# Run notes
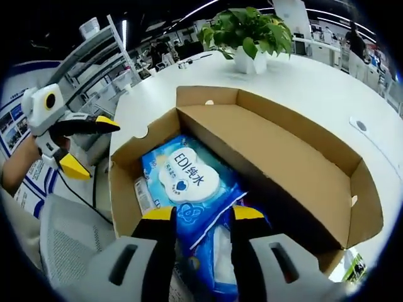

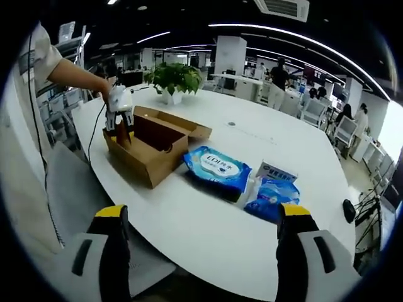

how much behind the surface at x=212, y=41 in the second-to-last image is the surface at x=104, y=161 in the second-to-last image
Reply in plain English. The front-to-back separation from the surface at x=212, y=41 in the second-to-last image back to the surface at x=104, y=161 in the second-to-last image is 1.462 m.
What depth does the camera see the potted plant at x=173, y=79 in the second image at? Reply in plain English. The distance between the lens and the potted plant at x=173, y=79 in the second image is 0.715 m.
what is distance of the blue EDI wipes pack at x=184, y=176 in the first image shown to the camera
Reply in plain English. The depth of the blue EDI wipes pack at x=184, y=176 in the first image shown is 0.183 m.
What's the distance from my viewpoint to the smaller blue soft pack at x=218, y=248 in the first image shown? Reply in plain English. The smaller blue soft pack at x=218, y=248 in the first image shown sits 0.101 m from the camera.
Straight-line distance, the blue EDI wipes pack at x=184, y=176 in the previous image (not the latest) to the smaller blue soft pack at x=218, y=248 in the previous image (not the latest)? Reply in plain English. The actual distance between the blue EDI wipes pack at x=184, y=176 in the previous image (not the latest) and the smaller blue soft pack at x=218, y=248 in the previous image (not the latest) is close to 0.108 m.
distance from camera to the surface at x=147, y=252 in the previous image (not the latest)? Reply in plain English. The surface at x=147, y=252 in the previous image (not the latest) lies at roughly 0.046 m from the camera.
